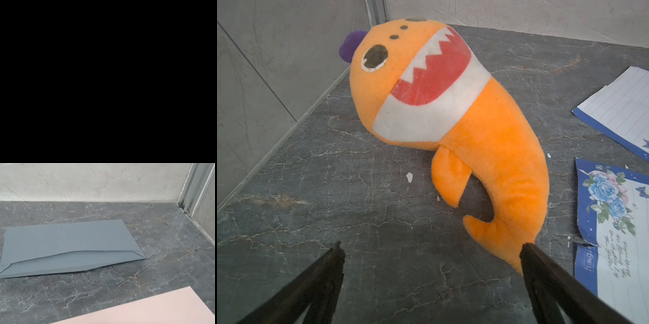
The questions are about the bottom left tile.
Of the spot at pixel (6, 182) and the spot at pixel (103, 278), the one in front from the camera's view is the spot at pixel (103, 278).
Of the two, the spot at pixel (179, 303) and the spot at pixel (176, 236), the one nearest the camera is the spot at pixel (179, 303).
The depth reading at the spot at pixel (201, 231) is 15.3 inches.
